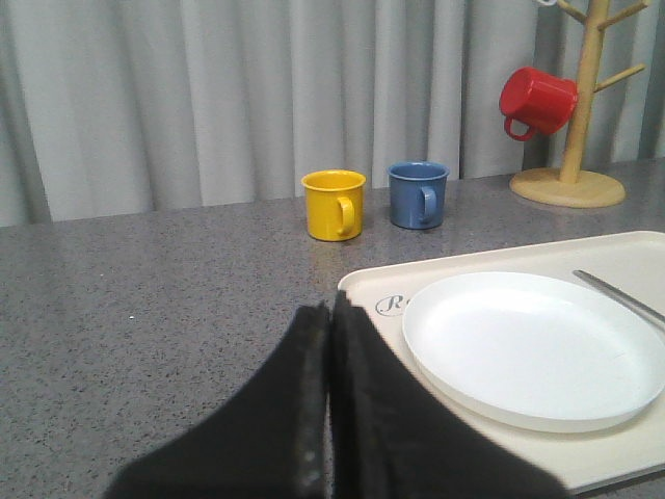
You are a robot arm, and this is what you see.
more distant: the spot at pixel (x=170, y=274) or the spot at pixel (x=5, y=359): the spot at pixel (x=170, y=274)
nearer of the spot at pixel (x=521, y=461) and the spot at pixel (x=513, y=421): the spot at pixel (x=521, y=461)
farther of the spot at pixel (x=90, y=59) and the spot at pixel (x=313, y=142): the spot at pixel (x=313, y=142)
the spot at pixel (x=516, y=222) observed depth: 65 cm
